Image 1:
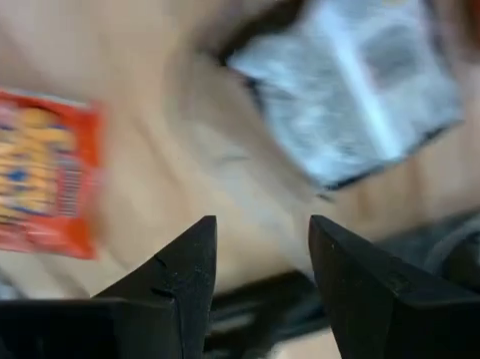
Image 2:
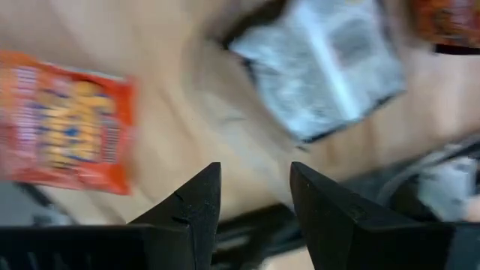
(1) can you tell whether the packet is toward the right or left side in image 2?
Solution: left
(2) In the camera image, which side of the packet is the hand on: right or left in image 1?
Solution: right
